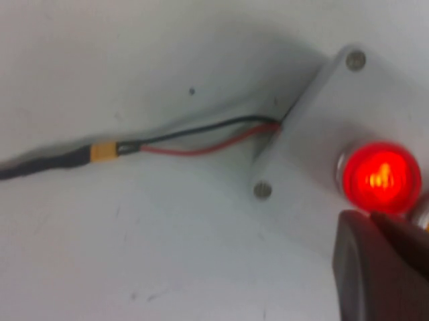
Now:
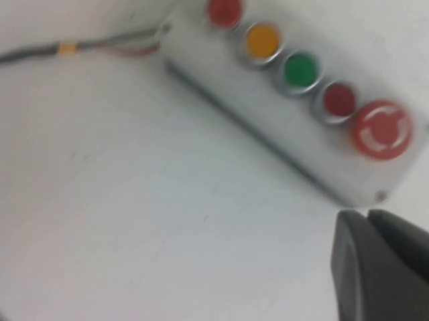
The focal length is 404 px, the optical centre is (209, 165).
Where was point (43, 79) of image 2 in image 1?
[76, 198]
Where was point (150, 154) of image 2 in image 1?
[238, 302]
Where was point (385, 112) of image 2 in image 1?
out of view
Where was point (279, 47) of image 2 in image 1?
out of view
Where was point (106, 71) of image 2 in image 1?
[163, 183]
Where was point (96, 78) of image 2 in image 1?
[150, 194]
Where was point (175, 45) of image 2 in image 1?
[283, 222]
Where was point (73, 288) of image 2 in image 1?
out of view
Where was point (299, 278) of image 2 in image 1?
out of view
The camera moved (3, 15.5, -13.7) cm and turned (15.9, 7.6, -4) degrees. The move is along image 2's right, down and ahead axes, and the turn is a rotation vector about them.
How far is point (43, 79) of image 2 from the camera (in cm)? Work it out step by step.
Same point in image 1: (76, 198)
Lens distortion: small
With the camera's turn undone = (76, 198) rotated by (-15.9, -7.6, 4) degrees = (-4, 309)
Parallax in y = 309 − 79 = 230 px
Pixels from centre = 309 − 165 = 144 px
Depth = (focal length × move down − pixels from centre × move ahead) ÷ parallax = (404 × 15.5 − 144 × (-13.7)) ÷ 230 = (6262 − (-1972.8)) ÷ 230 = 8234.8 ÷ 230 = 35.8 cm
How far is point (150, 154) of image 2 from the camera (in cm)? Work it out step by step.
Same point in image 1: (238, 302)
Lens distortion: small
With the camera's turn undone = (238, 302) rotated by (-15.9, -7.6, 4) degrees = (169, 444)
Parallax in y = 444 − 154 = 290 px
Pixels from centre = 444 − 165 = 279 px
Depth = (focal length × move down − pixels from centre × move ahead) ÷ parallax = (404 × 15.5 − 279 × (-13.7)) ÷ 290 = (6262 − (-3822.3)) ÷ 290 = 10084.3 ÷ 290 = 34.8 cm
